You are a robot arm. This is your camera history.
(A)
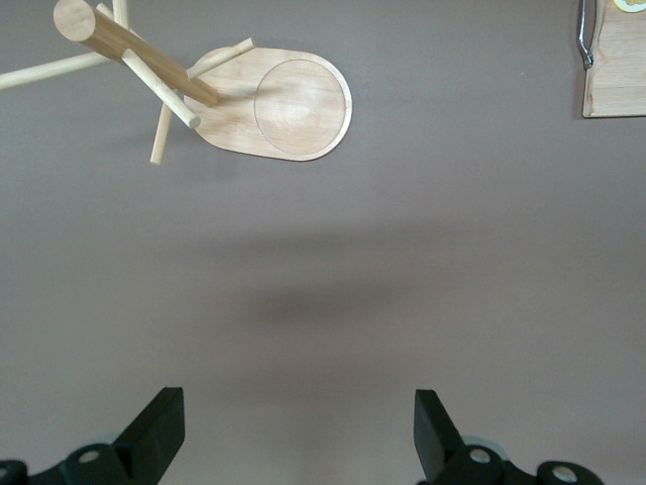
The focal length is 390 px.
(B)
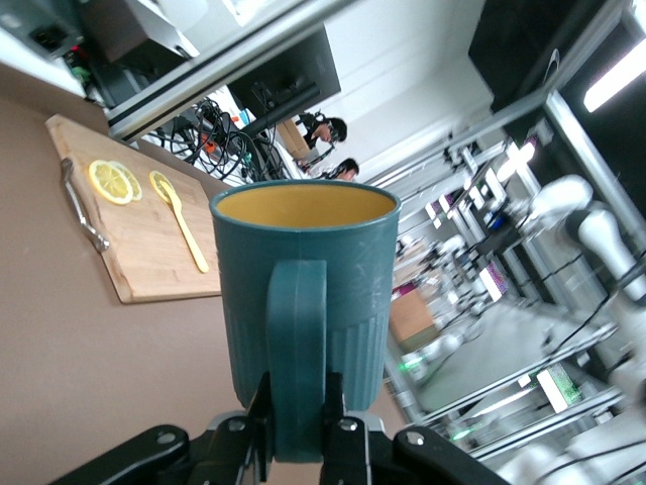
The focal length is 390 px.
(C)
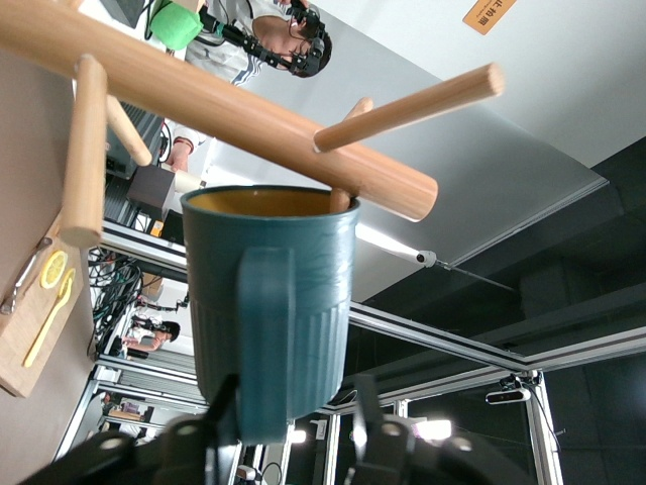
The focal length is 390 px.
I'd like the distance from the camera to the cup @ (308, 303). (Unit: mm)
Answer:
Relative to the camera, the cup @ (308, 303) sits at a depth of 147 millimeters.
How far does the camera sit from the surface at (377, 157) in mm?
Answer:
The surface at (377, 157) is at a depth of 186 millimeters.
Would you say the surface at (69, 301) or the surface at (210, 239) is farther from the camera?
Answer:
Depth comparison of the surface at (69, 301) and the surface at (210, 239): the farther is the surface at (69, 301).
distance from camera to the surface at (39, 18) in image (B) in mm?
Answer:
Along the camera's viewing axis, the surface at (39, 18) in image (B) is 491 millimeters out.
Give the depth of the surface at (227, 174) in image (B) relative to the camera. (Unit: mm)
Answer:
The distance between the lens and the surface at (227, 174) in image (B) is 1007 millimeters.
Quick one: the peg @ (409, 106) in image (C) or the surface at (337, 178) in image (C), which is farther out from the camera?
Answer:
Of the pair the surface at (337, 178) in image (C) and the peg @ (409, 106) in image (C), the one farther out is the surface at (337, 178) in image (C).
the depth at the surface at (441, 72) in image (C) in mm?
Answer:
The distance from the camera to the surface at (441, 72) in image (C) is 2511 millimeters.
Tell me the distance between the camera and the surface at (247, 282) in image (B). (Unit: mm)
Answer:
The z-distance from the camera to the surface at (247, 282) in image (B) is 138 millimeters.
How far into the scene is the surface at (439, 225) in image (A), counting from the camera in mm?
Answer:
From the lens, the surface at (439, 225) in image (A) is about 540 millimeters away.
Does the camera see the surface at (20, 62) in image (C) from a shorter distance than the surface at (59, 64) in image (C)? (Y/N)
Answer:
N
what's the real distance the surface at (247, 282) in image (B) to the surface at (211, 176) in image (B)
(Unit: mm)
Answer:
The direct distance between the surface at (247, 282) in image (B) and the surface at (211, 176) in image (B) works out to 845 millimeters.
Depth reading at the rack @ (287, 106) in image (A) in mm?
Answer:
The camera is separated from the rack @ (287, 106) in image (A) by 502 millimeters.
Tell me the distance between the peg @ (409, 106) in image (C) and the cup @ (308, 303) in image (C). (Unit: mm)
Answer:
Between the peg @ (409, 106) in image (C) and the cup @ (308, 303) in image (C), the distance is 79 millimeters.
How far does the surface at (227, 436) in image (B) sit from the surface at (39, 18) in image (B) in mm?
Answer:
The distance from the surface at (39, 18) in image (B) to the surface at (227, 436) in image (B) is 610 millimeters.
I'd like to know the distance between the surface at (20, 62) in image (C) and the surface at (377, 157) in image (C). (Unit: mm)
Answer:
Straight-line distance, the surface at (20, 62) in image (C) to the surface at (377, 157) in image (C): 386 millimeters.
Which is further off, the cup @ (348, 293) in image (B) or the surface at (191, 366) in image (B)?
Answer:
Depth comparison of the cup @ (348, 293) in image (B) and the surface at (191, 366) in image (B): the farther is the surface at (191, 366) in image (B).
